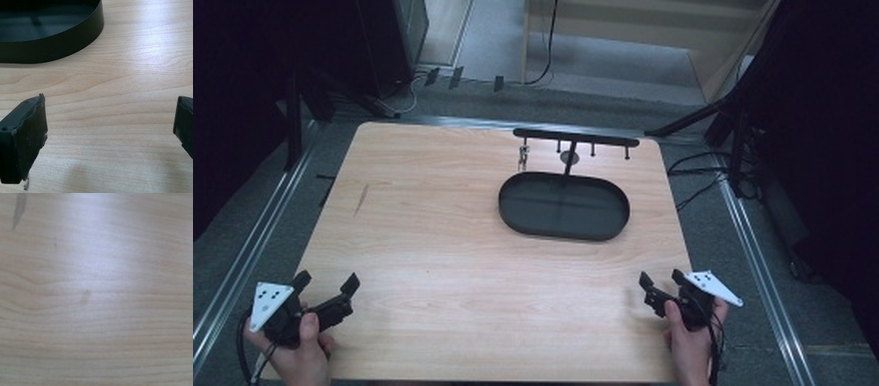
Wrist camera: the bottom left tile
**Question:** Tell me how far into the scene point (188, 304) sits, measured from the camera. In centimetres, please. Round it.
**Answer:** 23 centimetres.

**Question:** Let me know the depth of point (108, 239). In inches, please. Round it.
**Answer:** 11 inches.

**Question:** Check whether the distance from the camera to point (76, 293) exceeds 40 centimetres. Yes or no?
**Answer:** No.

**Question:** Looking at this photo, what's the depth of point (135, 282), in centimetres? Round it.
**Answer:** 23 centimetres.

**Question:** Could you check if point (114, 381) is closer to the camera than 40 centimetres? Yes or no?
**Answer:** Yes.

